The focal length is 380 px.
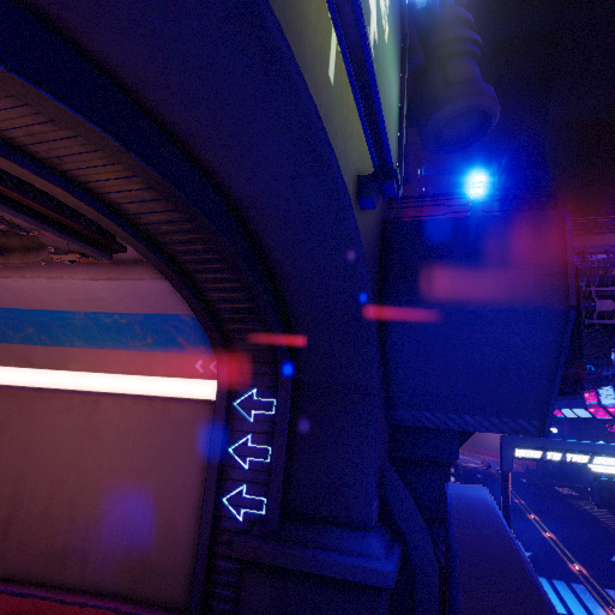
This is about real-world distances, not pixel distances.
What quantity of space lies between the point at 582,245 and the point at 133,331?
2520cm

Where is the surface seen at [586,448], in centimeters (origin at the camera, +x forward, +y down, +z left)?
(971, 383, -756)

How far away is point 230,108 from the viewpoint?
5951 millimetres

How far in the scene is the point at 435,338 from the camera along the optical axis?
36.5 ft

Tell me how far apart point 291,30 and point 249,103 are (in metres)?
1.20

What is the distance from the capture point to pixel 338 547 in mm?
9754

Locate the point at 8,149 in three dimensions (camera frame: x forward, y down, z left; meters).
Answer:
(6.40, -2.43, 4.60)

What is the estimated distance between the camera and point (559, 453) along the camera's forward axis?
9.93 m

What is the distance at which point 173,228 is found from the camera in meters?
8.66

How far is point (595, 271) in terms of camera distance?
24.1 meters

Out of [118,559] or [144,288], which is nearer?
[144,288]

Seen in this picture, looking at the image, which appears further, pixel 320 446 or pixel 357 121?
pixel 320 446

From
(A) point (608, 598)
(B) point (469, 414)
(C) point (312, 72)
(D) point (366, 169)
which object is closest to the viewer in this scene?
(C) point (312, 72)

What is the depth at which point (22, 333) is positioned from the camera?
562 inches

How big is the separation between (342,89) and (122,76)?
142 inches

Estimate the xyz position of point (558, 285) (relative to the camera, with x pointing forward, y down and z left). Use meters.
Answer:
(9.70, -0.55, -6.58)

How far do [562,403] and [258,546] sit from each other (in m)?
49.5

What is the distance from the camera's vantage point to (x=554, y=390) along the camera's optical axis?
10696 millimetres

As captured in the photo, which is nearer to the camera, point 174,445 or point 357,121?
point 357,121

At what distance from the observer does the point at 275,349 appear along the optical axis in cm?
1133

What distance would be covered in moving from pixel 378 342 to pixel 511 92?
242 ft

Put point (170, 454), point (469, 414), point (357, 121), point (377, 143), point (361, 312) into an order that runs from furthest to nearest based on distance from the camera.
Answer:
point (170, 454)
point (469, 414)
point (361, 312)
point (357, 121)
point (377, 143)

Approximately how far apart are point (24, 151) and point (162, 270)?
373 centimetres
